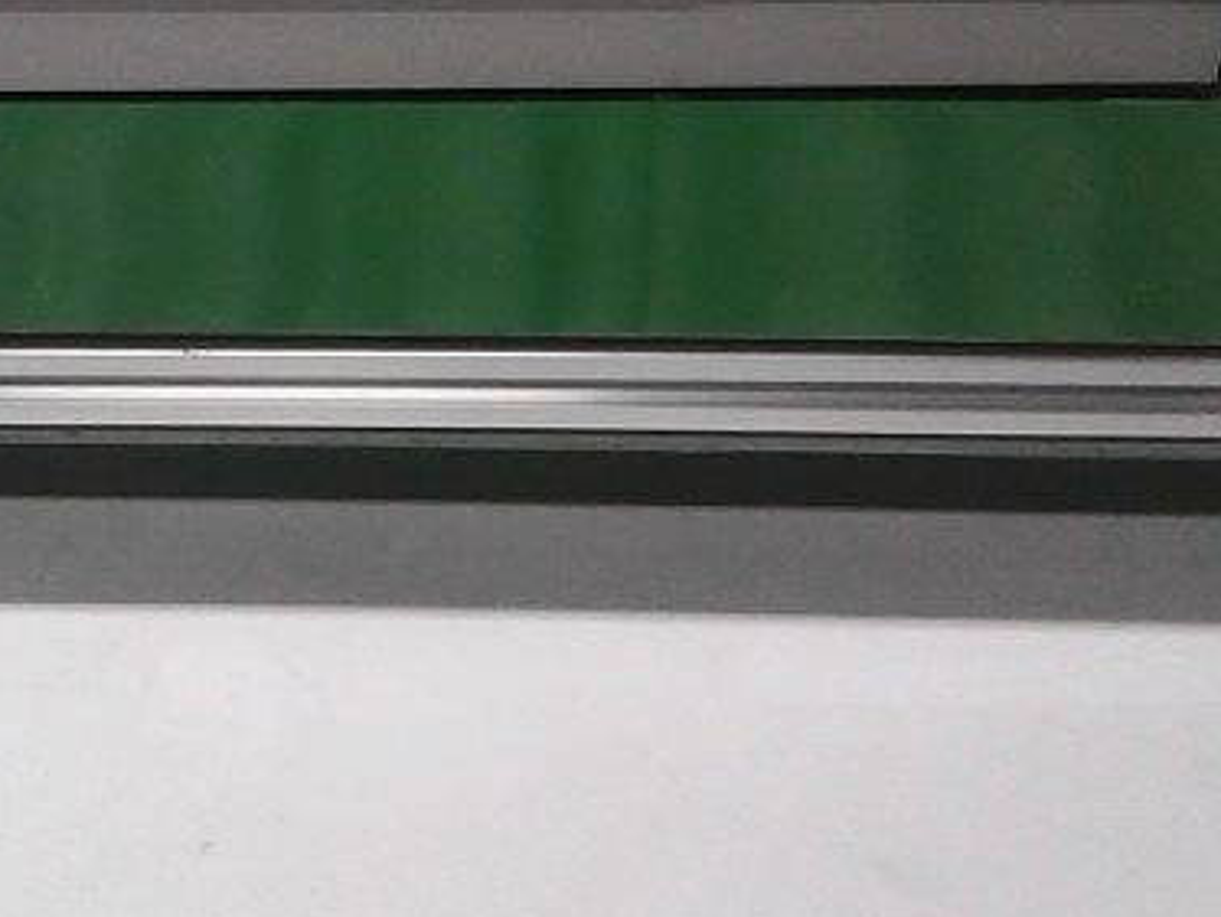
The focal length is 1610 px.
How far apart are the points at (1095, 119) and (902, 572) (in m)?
0.160
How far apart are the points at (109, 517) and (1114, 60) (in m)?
0.482
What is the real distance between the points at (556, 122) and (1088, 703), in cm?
21.5
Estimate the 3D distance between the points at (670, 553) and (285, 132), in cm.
17.0
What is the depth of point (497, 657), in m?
0.363
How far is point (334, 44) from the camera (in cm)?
69.3
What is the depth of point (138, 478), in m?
0.429
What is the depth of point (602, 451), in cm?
43.2
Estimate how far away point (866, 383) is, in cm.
35.7
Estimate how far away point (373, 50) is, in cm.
69.5
